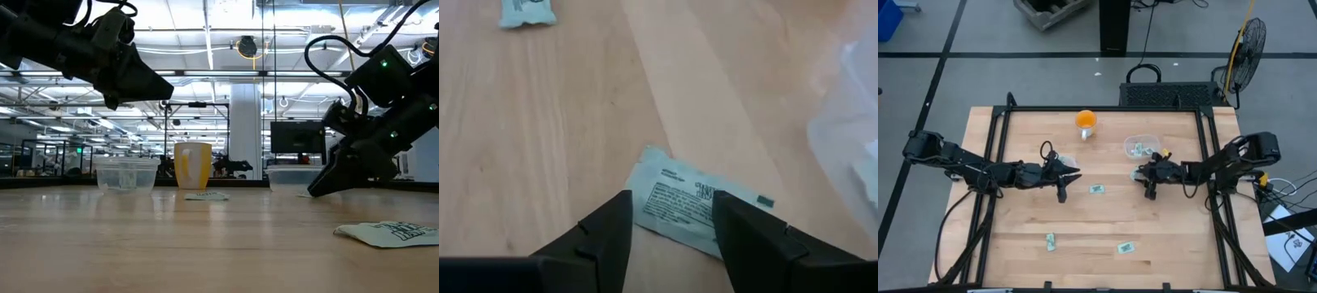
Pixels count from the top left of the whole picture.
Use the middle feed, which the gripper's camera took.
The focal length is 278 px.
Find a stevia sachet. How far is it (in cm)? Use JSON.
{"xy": [698, 204], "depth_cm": 11.9}
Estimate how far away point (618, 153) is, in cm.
13.1
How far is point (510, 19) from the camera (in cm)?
17.1
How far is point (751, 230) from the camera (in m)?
0.075
